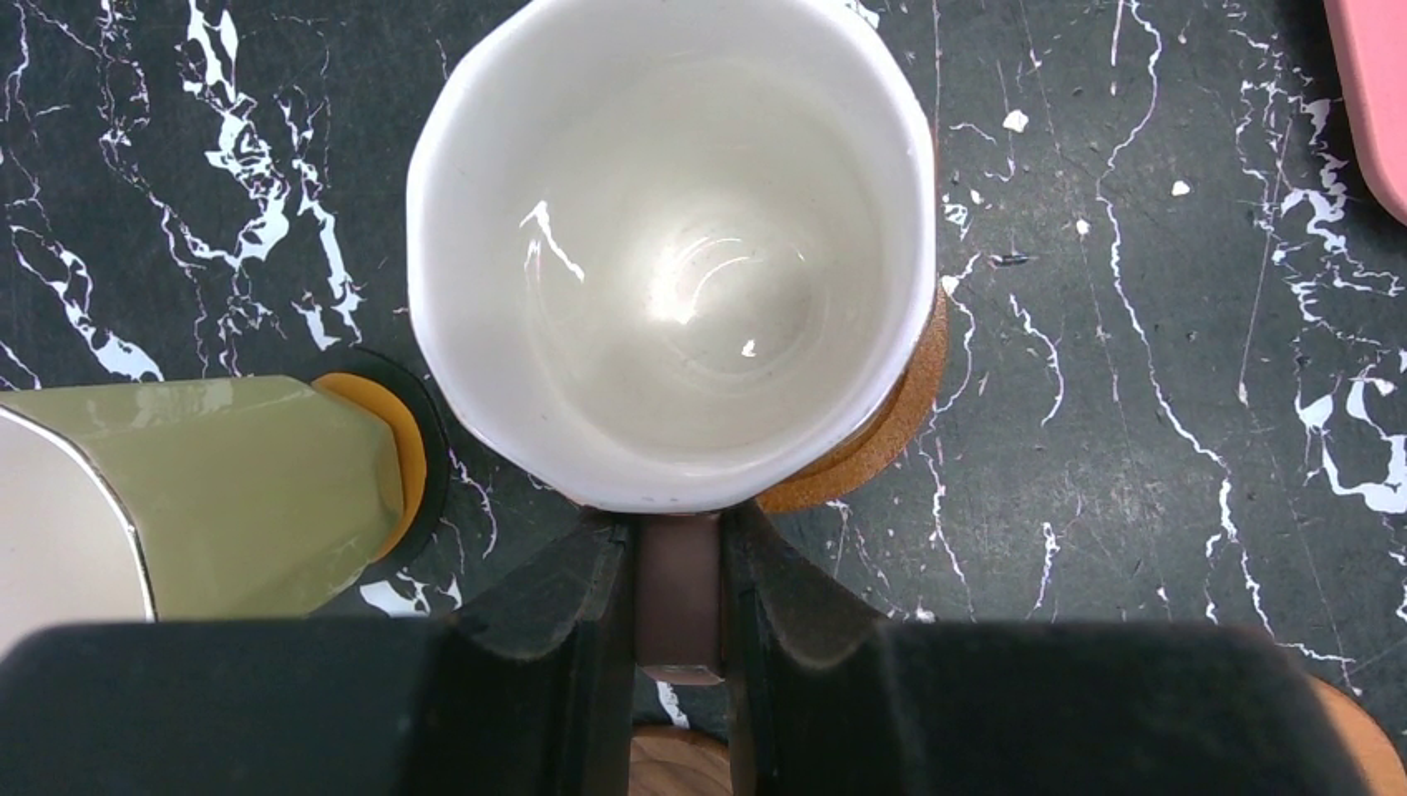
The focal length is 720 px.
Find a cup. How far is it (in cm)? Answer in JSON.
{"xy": [671, 181], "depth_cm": 13.4}
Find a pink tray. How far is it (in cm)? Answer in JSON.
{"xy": [1374, 90], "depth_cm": 17.5}
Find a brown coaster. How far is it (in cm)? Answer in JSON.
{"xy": [866, 451], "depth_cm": 21.5}
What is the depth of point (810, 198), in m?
0.130
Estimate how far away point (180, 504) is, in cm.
15.2
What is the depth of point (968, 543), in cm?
22.3
